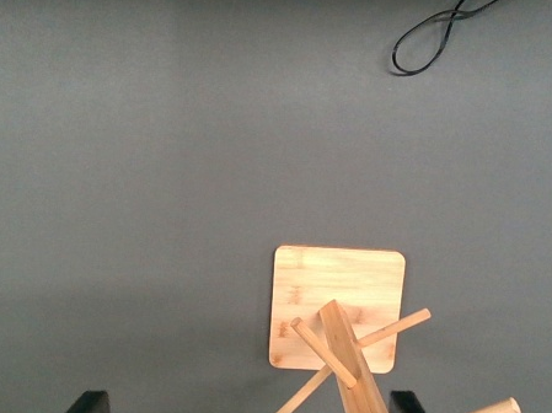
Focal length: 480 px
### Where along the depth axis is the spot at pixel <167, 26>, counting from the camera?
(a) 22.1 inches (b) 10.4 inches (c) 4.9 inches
(a) 22.1 inches

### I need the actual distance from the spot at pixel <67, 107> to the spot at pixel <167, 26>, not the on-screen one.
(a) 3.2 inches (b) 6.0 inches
(b) 6.0 inches

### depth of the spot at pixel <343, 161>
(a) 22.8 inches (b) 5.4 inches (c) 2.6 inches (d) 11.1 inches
(a) 22.8 inches

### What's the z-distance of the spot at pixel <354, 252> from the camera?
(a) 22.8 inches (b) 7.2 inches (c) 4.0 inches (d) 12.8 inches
(a) 22.8 inches

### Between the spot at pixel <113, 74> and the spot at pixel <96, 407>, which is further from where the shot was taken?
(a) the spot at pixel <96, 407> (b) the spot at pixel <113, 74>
(b) the spot at pixel <113, 74>

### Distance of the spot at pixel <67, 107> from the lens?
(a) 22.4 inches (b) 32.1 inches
(a) 22.4 inches

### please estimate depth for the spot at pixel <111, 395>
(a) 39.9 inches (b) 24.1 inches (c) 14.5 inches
(b) 24.1 inches

